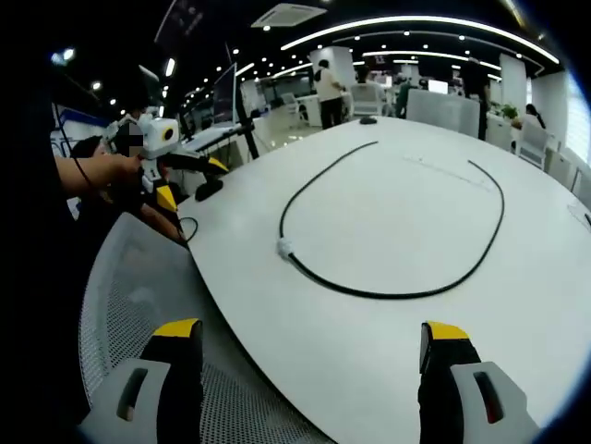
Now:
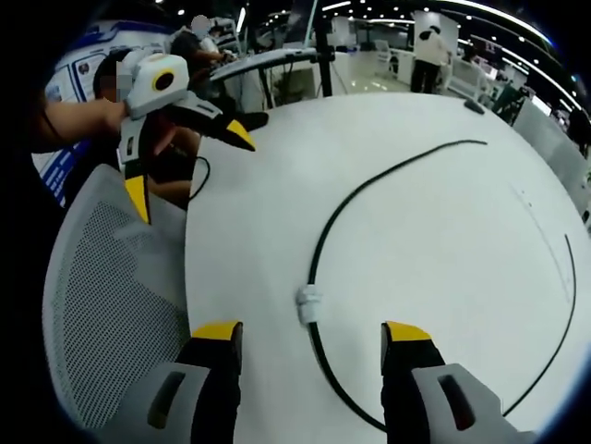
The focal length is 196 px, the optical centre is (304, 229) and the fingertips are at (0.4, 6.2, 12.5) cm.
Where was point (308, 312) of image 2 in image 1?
[286, 248]
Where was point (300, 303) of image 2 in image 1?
[280, 249]
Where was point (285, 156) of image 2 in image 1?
[242, 202]
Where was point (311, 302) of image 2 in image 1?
[286, 243]
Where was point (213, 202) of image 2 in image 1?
[207, 236]
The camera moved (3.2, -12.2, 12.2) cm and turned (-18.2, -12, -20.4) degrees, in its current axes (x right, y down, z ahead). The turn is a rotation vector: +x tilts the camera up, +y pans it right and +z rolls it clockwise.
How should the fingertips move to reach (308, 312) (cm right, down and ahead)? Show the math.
Same point in image 1: (286, 248)
Lens distortion: small
Corrected for the turn = (286, 248) rotated by (18.2, 12, 20.4) degrees = (332, 186)
Disparity in y = 186 - 312 = -126 px
Pixels from centre = 186 - 229 = -43 px
Depth = (focal length * move down - pixels from centre * move ahead) / disparity = (196 * (-12.2) - (-43) * 12.2) / (-126) = (-2391.2 - (-524.6)) / (-126) = -1866.6 / (-126) = 14.8 cm
Right of the camera ~ 0.4 cm
Down from the camera ~ 6.7 cm
From the fingertips = (right, down, depth) - fingertips = (0.4, 6.7, 14.8) - (0.4, 6.2, 12.5) = (0.0, 0.5, 2.3) cm
Between the fingers? no
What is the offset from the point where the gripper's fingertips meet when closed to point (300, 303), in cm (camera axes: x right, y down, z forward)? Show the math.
Same point in image 1: (280, 249)
Lens distortion: small
Corrected for the turn = (280, 249) rotated by (18.2, 12, 20.4) degrees = (326, 185)
Disparity in y = 185 - 303 = -118 px
Pixels from centre = 185 - 229 = -44 px
Depth = (focal length * move down - pixels from centre * move ahead) / disparity = (196 * (-12.2) - (-44) * 12.2) / (-118) = (-2391.2 - (-536.8)) / (-118) = -1854.4 / (-118) = 15.7 cm
Right of the camera ~ -0.3 cm
Down from the camera ~ 6.2 cm
From the fingertips = (right, down, depth) - fingertips = (-0.3, 6.2, 15.7) - (0.4, 6.2, 12.5) = (-0.7, 0.0, 3.2) cm
Between the fingers? no
